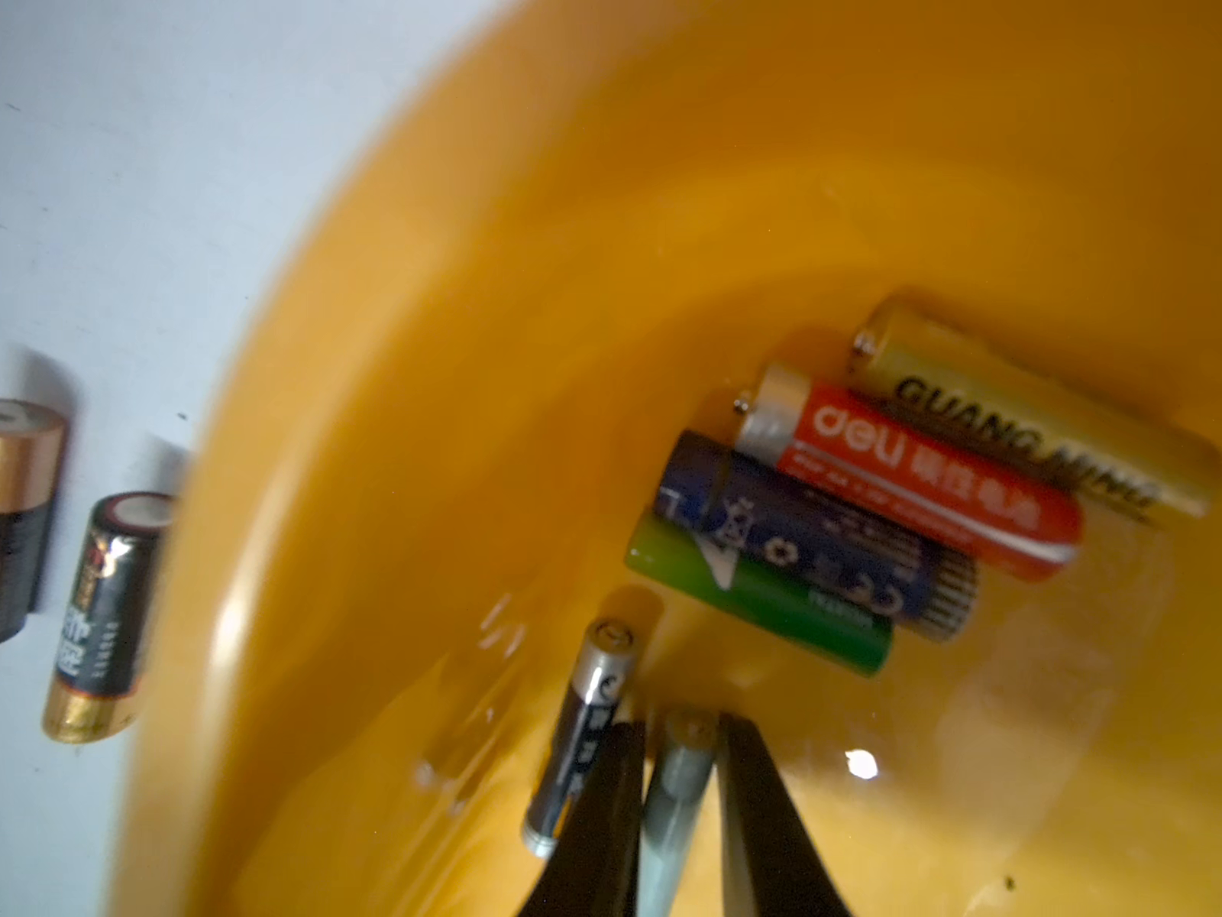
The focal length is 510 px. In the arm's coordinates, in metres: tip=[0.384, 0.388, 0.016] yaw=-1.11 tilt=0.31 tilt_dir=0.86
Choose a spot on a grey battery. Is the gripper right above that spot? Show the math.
Grey battery: pixel (674, 785)
Going straight down, the gripper lands at: (673, 749)
Offset right in the picture ≈ 0.001 m
Offset up in the picture ≈ -0.003 m
Picture right, in the arm's axes = (cos(yaw), sin(yaw)) = (cos(-1.11), sin(-1.11)) = (0.445, -0.896)
Picture up, in the arm's axes = (-sin(yaw), cos(yaw)) = (0.896, 0.445)
Move = offset right * picture right + offset up * picture up = 0.001 * (0.445, -0.896) + (-0.003) * (0.896, 0.445) = (-0.002, -0.002) m
Goal = tip + move = (0.384, 0.388) + (-0.002, -0.002) = (0.382, 0.386) m
Length of the move = sqrt((-0.002)^2 + (-0.002)^2) = 0.003 m
Lined up (within 0.02 m)? 0.003 < 0.02, so yes
